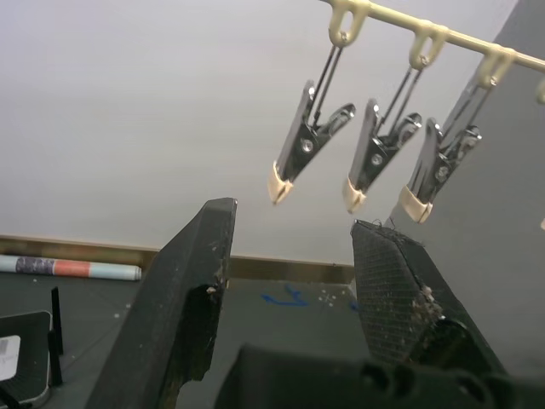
> What is the true 3D distance from the spot at pixel (293, 302) to the spot at pixel (43, 279)?
~0.618 meters
> The spot at pixel (23, 386) vs the spot at pixel (293, 302): is the first one nearer the camera? (Y/N)
Y
> Which is the far one, the spot at pixel (43, 279) or the spot at pixel (37, 393)?
The spot at pixel (43, 279)
> the depth at the spot at pixel (307, 282)?
~1.031 meters
> Distance between the spot at pixel (23, 386) and the spot at pixel (376, 354) please
~0.724 meters
> Distance of the spot at pixel (431, 365) from the lens?
~0.067 meters
> What's the camera depth reading for the spot at pixel (376, 354)?
~0.078 meters
> Any idea how far the spot at pixel (37, 393) is from the spot at pixel (307, 282)?
~0.693 meters
